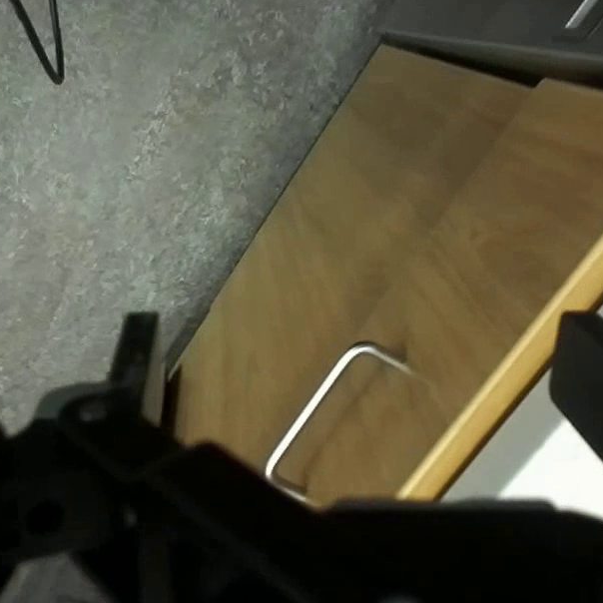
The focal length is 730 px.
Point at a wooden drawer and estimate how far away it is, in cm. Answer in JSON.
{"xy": [482, 195], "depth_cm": 42.9}
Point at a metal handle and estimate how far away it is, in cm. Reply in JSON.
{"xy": [362, 349], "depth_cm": 41.8}
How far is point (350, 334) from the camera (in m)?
0.556
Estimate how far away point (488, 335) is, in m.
0.350
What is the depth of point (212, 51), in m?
1.130
